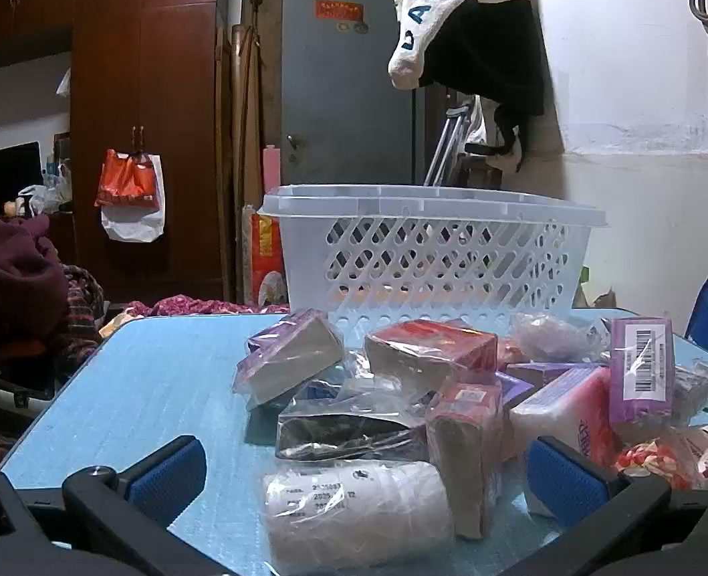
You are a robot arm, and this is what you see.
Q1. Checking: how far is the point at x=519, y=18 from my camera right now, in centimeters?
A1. about 131.0 cm

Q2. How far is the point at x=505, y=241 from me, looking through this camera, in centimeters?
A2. about 37.2 cm

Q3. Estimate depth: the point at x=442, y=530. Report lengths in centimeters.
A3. about 15.8 cm

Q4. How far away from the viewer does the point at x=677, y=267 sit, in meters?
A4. about 0.876 m

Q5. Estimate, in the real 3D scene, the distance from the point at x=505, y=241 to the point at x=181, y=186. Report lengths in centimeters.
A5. about 221.3 cm

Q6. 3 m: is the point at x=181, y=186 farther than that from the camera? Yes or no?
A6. no

